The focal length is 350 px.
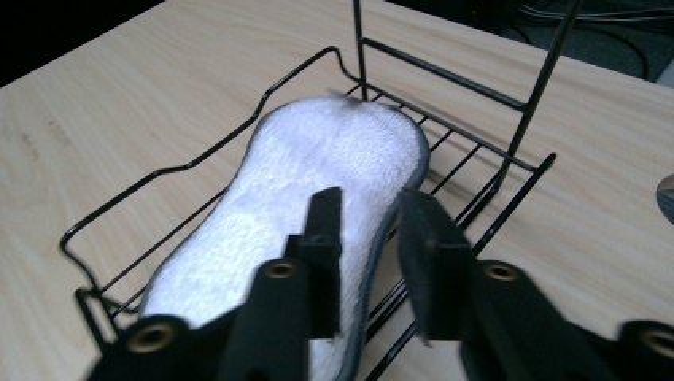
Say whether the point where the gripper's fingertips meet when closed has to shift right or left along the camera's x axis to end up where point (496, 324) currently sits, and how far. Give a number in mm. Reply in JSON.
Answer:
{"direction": "right", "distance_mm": 17}

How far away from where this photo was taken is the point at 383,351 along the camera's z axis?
16.3 centimetres

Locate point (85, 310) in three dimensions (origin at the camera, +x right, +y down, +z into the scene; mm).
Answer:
(-112, 54, 153)

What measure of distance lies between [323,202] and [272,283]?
0.033 meters

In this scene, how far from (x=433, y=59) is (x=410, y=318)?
208 mm

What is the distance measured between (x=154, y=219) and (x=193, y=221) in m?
0.029

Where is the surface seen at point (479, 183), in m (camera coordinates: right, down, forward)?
(0.086, -0.004, 0.207)

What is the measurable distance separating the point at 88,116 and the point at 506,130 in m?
0.352

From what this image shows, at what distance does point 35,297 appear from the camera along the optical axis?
212 millimetres

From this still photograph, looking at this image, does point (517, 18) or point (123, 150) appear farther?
point (517, 18)

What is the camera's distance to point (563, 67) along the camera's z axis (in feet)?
0.829

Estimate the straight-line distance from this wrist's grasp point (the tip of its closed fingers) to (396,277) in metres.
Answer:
0.084

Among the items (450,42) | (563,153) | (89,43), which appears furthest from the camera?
(89,43)

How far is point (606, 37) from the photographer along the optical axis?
1223mm

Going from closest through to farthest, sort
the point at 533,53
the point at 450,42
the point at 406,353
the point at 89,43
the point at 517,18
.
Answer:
1. the point at 406,353
2. the point at 533,53
3. the point at 450,42
4. the point at 89,43
5. the point at 517,18

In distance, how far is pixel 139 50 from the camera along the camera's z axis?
37.2cm

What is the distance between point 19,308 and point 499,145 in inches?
12.42

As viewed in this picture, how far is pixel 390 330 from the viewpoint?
0.552ft

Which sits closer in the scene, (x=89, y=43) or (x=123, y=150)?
(x=123, y=150)

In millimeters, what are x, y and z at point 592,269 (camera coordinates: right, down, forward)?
(127, 39, 170)

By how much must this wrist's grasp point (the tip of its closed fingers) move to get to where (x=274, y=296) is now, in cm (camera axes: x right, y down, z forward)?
(-2.0, 1.2, -5.1)

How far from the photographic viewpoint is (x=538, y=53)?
0.267m

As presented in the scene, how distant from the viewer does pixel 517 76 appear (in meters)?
0.255

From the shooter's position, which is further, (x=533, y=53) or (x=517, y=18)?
(x=517, y=18)

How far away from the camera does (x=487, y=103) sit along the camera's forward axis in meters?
0.244

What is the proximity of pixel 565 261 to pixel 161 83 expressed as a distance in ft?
1.146

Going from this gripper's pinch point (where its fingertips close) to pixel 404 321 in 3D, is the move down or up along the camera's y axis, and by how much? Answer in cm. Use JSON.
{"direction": "down", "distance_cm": 5.8}
